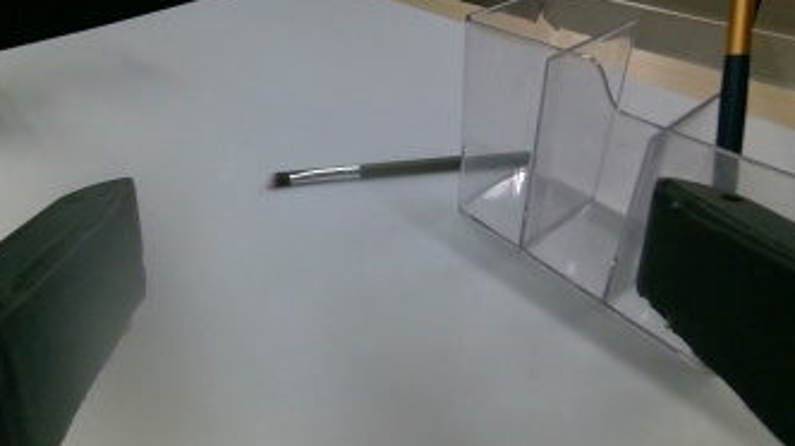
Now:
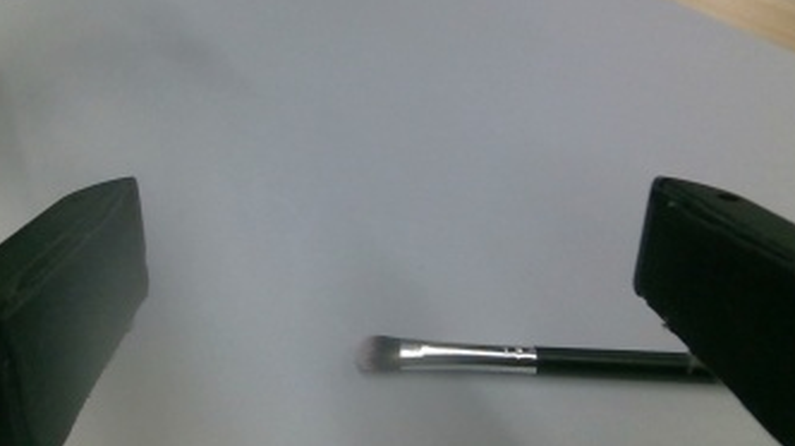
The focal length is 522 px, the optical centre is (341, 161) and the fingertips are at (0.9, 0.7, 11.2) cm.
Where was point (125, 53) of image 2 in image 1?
[105, 81]
